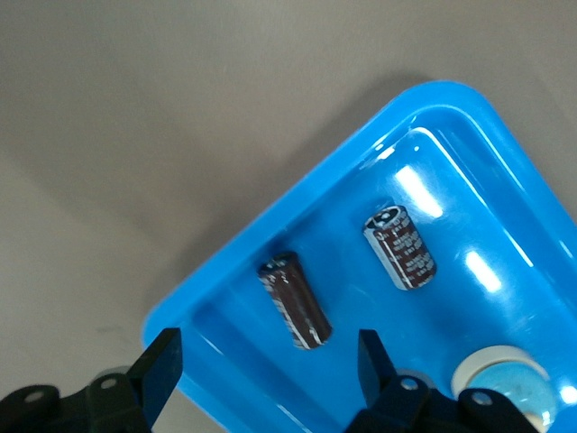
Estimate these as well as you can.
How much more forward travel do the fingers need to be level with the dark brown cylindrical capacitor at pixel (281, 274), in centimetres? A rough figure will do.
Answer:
5 centimetres
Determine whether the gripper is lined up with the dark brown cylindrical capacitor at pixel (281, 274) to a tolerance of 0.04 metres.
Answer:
Yes
